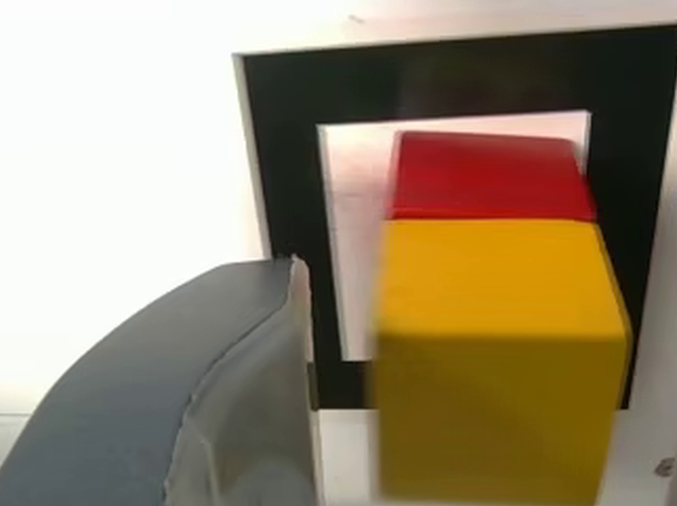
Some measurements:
Taking depth into account, the point at (419,40) and the point at (251,133) are 45 millimetres apart.
The point at (659,324) lies at roughly 218 millimetres from the camera.
From where the picture was taken, the point at (251,133) is about 203 millimetres away.
The distance from the camera to the point at (314,80) is 195 millimetres.
In this image, the point at (9,164) is behind the point at (667,55) by roughly 29 millimetres.
Between the point at (314,80) and the point at (667,55), the distance is 77 millimetres.
